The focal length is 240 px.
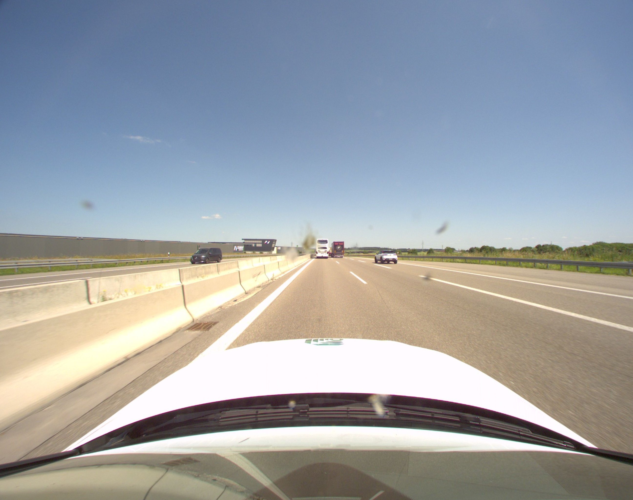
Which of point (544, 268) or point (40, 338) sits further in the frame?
point (544, 268)

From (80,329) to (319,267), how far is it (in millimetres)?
19434

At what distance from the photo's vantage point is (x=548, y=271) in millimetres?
15350

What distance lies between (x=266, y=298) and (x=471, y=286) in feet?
26.1

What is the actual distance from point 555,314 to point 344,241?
51372 millimetres

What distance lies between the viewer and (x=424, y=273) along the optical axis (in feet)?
49.3

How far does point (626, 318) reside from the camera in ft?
16.4

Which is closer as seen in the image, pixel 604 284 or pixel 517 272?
pixel 604 284

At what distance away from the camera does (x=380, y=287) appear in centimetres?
961

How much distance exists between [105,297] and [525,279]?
16032 millimetres

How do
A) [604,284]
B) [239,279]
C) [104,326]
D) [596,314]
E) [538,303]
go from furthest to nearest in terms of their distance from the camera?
1. [604,284]
2. [239,279]
3. [538,303]
4. [596,314]
5. [104,326]

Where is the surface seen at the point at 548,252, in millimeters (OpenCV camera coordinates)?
(20638, 375, 21435)

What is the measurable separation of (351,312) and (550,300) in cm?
605

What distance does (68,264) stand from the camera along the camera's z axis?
20.0 meters

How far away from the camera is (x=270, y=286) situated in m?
10.0

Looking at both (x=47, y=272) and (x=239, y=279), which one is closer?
(x=239, y=279)

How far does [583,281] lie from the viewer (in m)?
10.7

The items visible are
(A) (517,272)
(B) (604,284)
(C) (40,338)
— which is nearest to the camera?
(C) (40,338)

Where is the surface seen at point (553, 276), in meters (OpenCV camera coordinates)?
(12.21, 1.47, 12.46)

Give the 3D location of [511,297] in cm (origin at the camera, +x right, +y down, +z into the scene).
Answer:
(582, 149, 725)

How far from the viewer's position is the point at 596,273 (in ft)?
45.3

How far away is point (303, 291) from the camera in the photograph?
8959mm

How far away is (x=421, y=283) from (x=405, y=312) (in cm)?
533
